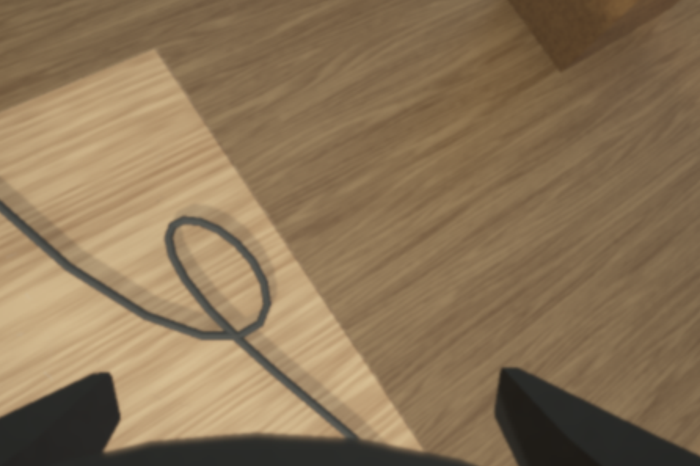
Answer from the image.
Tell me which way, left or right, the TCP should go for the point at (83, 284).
Left, that's it.
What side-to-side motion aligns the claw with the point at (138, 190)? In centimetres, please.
About 8.1 cm left, I think.
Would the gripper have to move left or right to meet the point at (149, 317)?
Looks like left.
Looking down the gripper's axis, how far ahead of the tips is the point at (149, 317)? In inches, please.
About 3.3 in, forward only.
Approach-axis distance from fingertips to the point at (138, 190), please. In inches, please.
The point at (138, 190) is 4.7 in ahead.
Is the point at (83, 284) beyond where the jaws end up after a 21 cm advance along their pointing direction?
Nope
